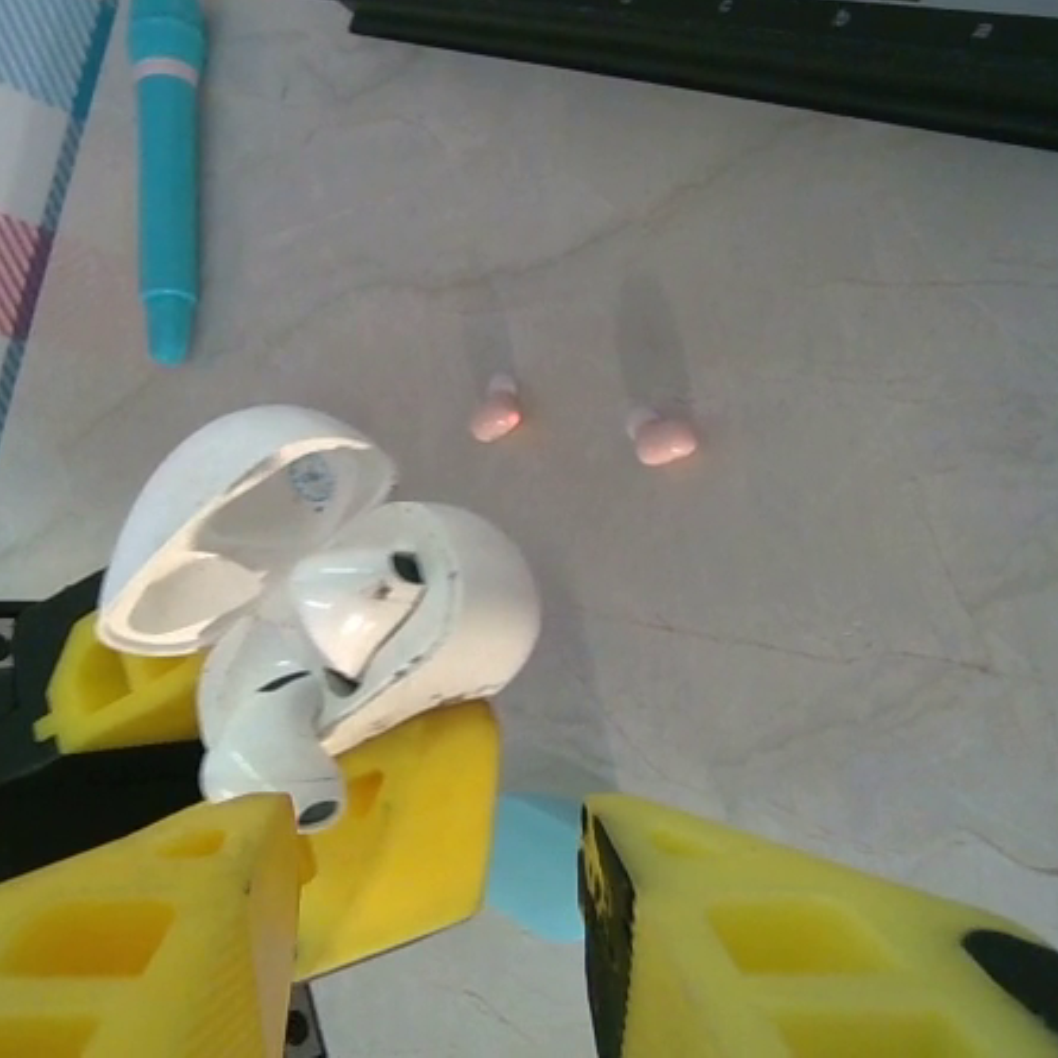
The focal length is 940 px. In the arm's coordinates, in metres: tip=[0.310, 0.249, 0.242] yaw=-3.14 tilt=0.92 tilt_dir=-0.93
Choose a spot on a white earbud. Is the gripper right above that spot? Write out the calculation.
White earbud: at (267, 750)
Where the gripper would land: (932, 751)
Offset right in the picture: about -0.027 m
Offset up in the picture: about 0.009 m
Picture right, in the arm's axes = (cos(yaw), sin(yaw)) = (cos(-3.14), sin(-3.14)) = (-1.000, -0.002)
Picture up, in the arm's axes = (-sin(yaw), cos(yaw)) = (0.002, -1.000)
Move = offset right * picture right + offset up * picture up = -0.027 * (-1.000, -0.002) + 0.009 * (0.002, -1.000) = (0.027, -0.009) m
Goal = tip + move = (0.310, 0.249) + (0.027, -0.009) = (0.337, 0.240) m
Distance to move = sqrt(0.027^2 + (-0.009)^2) = 0.028 m
Lined up (within 0.02 m)? 0.028 >= 0.02, so no
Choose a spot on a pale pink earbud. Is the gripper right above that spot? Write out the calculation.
Pale pink earbud: at (498, 414)
Where the gripper would land: (932, 751)
Offset right in the picture: about -0.138 m
Offset up in the picture: about 0.128 m
Picture right, in the arm's axes = (cos(yaw), sin(yaw)) = (cos(-3.14), sin(-3.14)) = (-1.000, -0.002)
Picture up, in the arm's axes = (-sin(yaw), cos(yaw)) = (0.002, -1.000)
Move = offset right * picture right + offset up * picture up = -0.138 * (-1.000, -0.002) + 0.128 * (0.002, -1.000) = (0.138, -0.128) m
Goal = tip + move = (0.310, 0.249) + (0.138, -0.128) = (0.448, 0.121) m
Distance to move = sqrt(0.138^2 + (-0.128)^2) = 0.188 m
Lined up (within 0.02 m)? 0.188 >= 0.02, so no
